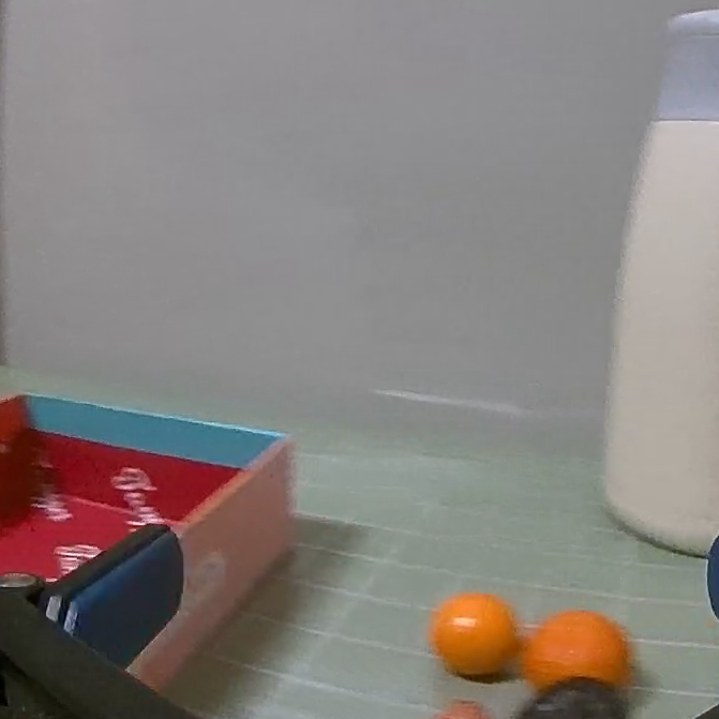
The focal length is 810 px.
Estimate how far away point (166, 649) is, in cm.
26.3
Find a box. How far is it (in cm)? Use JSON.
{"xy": [59, 491], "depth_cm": 40.5}
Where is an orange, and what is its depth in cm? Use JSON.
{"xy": [476, 637], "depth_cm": 27.8}
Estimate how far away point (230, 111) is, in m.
0.592
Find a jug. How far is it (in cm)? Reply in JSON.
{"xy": [714, 254], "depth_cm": 34.7}
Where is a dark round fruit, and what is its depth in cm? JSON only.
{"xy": [583, 714], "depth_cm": 22.6}
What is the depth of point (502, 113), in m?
0.528
